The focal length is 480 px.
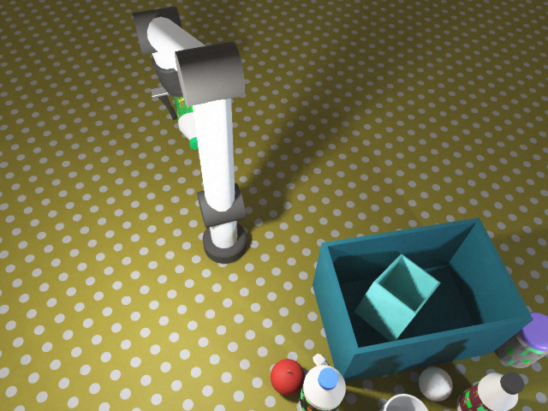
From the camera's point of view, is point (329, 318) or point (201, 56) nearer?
point (201, 56)

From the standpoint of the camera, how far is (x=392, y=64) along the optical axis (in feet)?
4.553

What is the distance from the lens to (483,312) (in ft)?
2.941

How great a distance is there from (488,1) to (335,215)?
3.418 feet

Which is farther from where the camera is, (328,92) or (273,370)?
(328,92)

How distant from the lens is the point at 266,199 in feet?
3.601

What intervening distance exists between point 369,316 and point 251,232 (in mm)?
324

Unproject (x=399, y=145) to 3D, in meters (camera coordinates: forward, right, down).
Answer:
(1.207, 0.317, -0.152)

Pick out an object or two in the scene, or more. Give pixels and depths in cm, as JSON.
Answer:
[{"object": "ball", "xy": [435, 384], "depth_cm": 81.8}, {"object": "jar", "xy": [527, 343], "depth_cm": 81.9}, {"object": "bottle", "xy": [491, 393], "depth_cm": 73.8}]

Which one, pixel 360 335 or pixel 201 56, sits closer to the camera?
pixel 201 56

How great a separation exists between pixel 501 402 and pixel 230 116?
23.45 inches

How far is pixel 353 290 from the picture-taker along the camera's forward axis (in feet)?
3.182

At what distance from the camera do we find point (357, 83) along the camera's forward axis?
1.336 metres

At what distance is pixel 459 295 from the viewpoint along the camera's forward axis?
0.970 m

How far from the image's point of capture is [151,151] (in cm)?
117.2

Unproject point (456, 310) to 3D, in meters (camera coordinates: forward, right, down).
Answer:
(0.952, 0.364, 0.209)

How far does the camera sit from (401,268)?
90.4 centimetres

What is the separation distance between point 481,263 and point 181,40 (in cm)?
64.7
